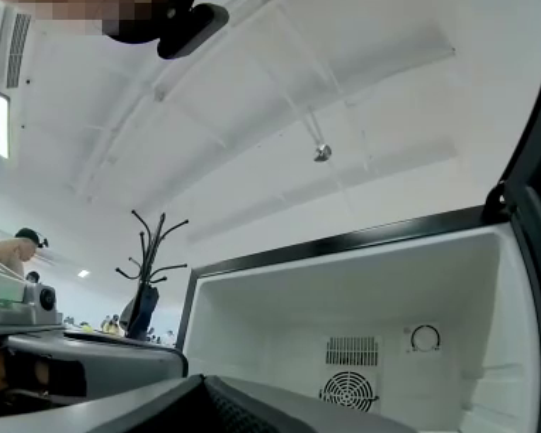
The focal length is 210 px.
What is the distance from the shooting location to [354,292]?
0.278m

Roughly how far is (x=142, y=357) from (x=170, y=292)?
3.864 m

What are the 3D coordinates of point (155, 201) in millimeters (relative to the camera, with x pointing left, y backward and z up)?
(1913, -3319, 324)

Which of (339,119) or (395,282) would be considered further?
(339,119)

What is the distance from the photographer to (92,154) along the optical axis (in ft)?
8.209

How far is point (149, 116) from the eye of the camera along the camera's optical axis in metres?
2.308

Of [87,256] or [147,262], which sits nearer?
[147,262]

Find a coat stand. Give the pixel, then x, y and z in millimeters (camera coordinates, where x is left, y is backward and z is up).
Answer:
[147,259], at (639, -988, -212)

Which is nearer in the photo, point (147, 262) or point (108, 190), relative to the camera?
point (147, 262)

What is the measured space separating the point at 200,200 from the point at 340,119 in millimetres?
2261

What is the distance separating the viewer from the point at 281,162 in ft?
9.746

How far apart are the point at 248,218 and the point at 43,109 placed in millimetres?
3567

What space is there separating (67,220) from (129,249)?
4.428ft

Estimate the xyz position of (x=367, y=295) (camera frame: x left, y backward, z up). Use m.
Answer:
(-0.135, -0.280, -0.098)

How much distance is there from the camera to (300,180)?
3.189 m

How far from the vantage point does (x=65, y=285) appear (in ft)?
8.490

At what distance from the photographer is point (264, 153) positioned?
9.425 ft

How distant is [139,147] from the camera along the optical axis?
2.584m
